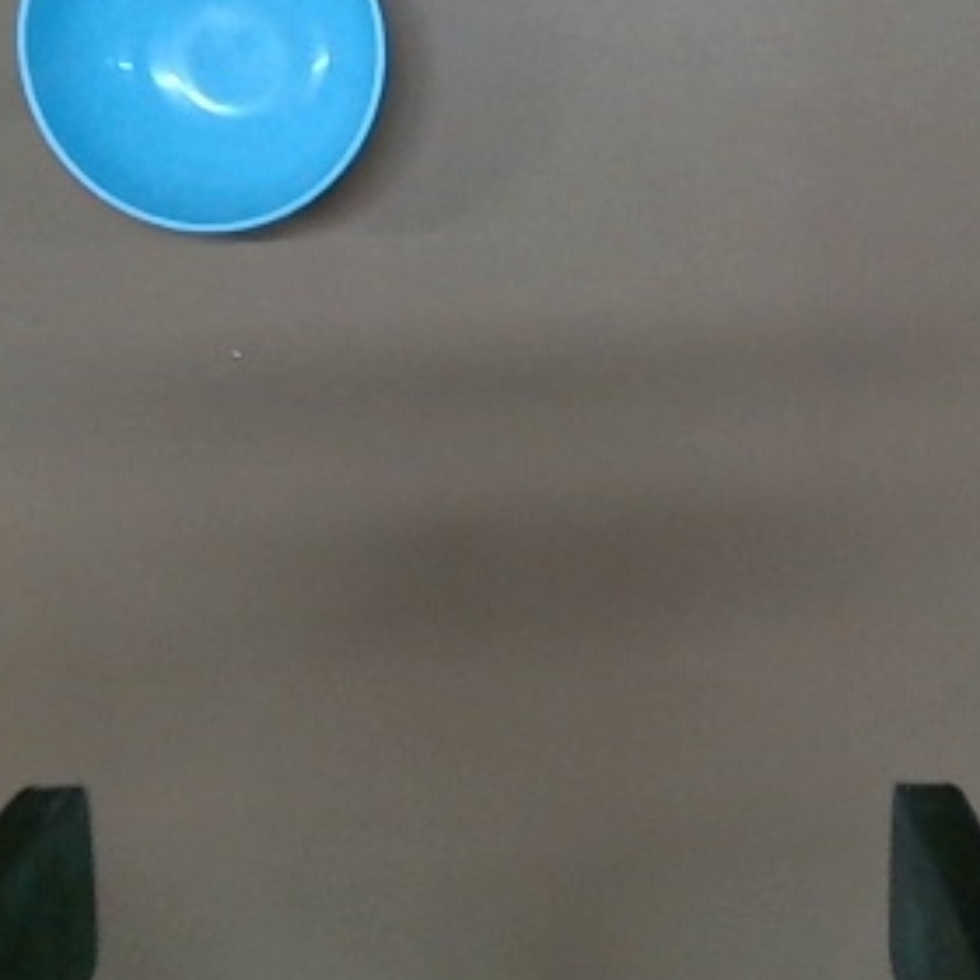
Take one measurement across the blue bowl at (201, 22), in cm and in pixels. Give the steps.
Real size: about 13.2 cm
Edges: (19, 47), (383, 47)
Size in the image = 383 - 19 = 364 px
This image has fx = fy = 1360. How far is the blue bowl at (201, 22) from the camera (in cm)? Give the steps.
Distance = focal length * real size / size in the image = 1360 * 13.2 / 364 = 49.3 cm
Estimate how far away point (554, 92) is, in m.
0.55
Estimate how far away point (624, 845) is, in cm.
60.2
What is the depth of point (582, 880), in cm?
60.4
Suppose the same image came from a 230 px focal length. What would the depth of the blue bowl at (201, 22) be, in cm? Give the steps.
Distance = focal length * real size / size in the image = 230 * 13.2 / 364 = 8.3 cm
